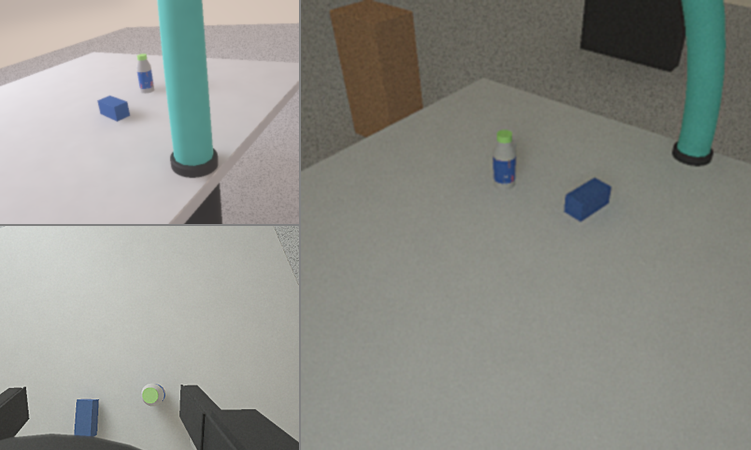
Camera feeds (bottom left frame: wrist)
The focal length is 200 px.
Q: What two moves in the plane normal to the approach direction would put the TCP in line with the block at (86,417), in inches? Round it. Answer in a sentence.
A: Translate 3 in left and 8 in down.
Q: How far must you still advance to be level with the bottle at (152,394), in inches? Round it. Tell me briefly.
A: The bottle at (152,394): 9 in.
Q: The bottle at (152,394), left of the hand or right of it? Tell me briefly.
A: Confirmed: right.
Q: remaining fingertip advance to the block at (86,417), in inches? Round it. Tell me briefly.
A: Roughly 13 in ahead of the tips.
